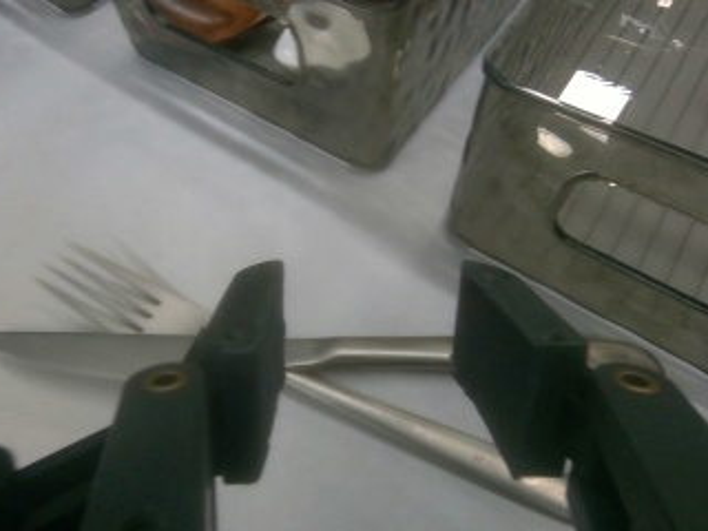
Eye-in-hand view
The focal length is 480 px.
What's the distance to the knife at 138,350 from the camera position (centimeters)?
15.8

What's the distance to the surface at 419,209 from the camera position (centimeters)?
19.7

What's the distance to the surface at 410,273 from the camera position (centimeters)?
18.4

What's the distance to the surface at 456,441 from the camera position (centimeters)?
15.5

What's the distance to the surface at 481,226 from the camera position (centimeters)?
17.4

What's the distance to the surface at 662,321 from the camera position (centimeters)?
15.7

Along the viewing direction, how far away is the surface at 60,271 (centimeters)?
18.3

